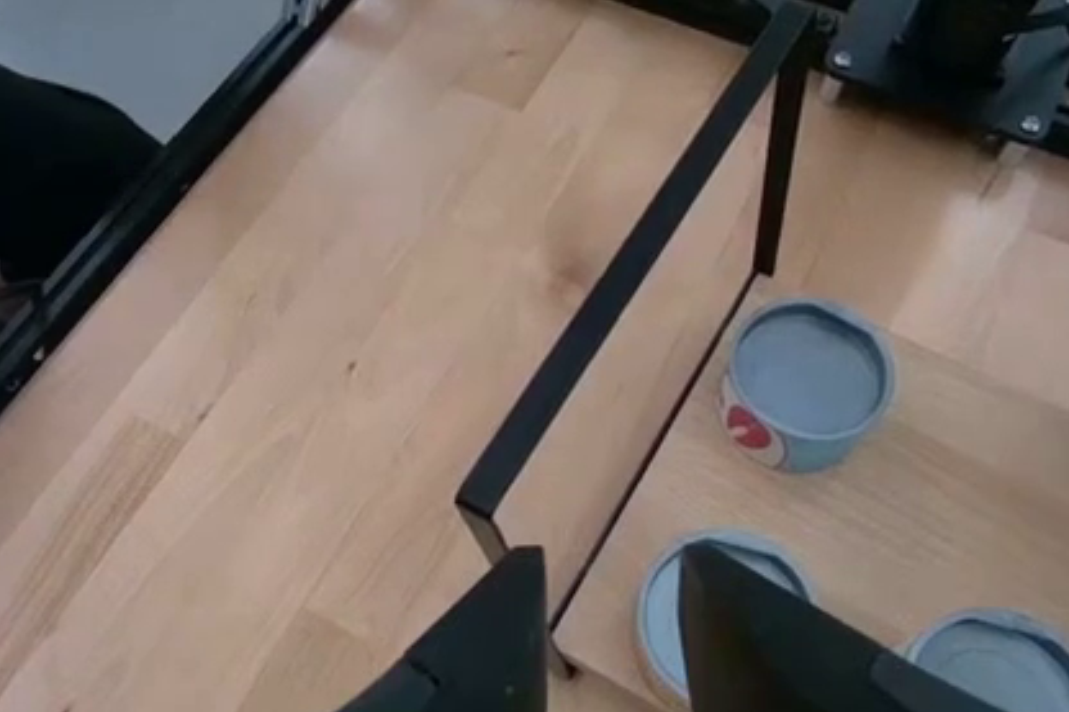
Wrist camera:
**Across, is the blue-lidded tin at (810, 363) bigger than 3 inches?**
No.

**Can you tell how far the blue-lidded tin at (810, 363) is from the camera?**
13.1 inches.

